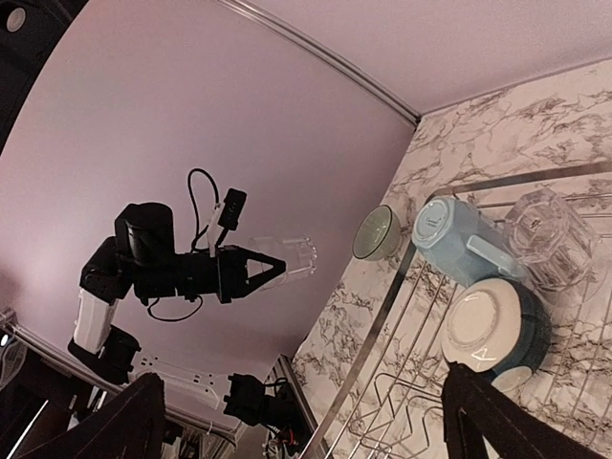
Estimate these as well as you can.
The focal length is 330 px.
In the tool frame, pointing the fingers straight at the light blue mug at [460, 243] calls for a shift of 155 mm to the right and 53 mm down.
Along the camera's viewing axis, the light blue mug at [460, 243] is 289 mm out.
